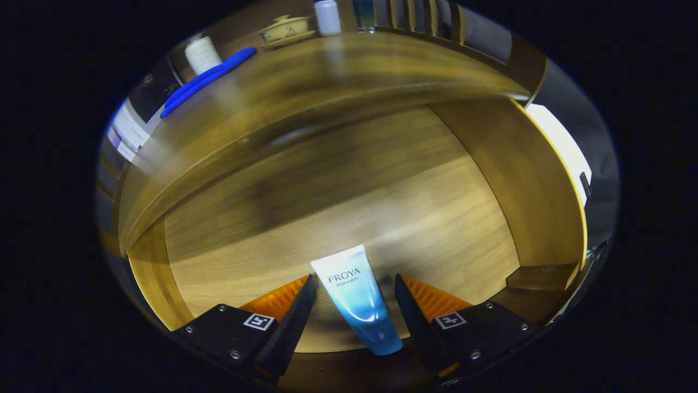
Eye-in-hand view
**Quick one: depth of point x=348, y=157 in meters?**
0.180 metres.

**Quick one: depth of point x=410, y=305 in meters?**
0.095 metres.

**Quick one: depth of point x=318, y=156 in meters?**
0.183 metres.

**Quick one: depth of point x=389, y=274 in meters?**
0.145 metres.

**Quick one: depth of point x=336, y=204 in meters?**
0.166 metres.

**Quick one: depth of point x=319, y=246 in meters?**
0.156 metres.

